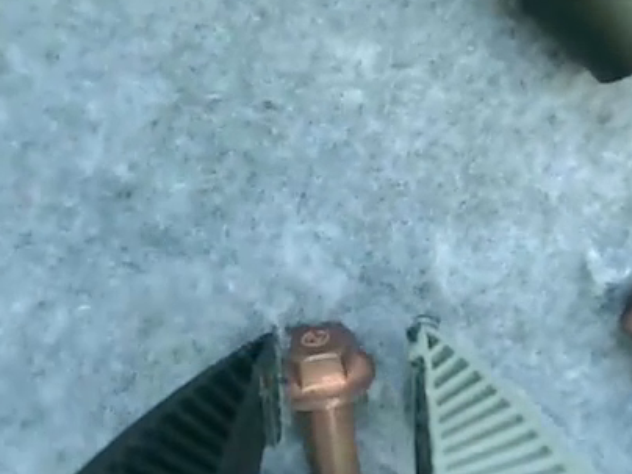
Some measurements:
Report the depth value at the spot at (x=13, y=435). 13.9 centimeters
Give me the range from the camera to the copper bolt located at (x=327, y=365). 12.9 centimeters
I need the actual distance from the spot at (x=133, y=183) to the copper bolt located at (x=327, y=365), not the on-screen one. 4.9 centimeters
From the camera, how far is the spot at (x=133, y=183)? 13.0 centimeters
is the spot at (x=479, y=186) further away than 6 centimeters from cam yes
Can you tell how far the spot at (x=592, y=384) is from the camera? 14.5 centimeters
In three-dimensional space, how far apart are the spot at (x=435, y=251) and the spot at (x=35, y=118)? 7.8 centimeters
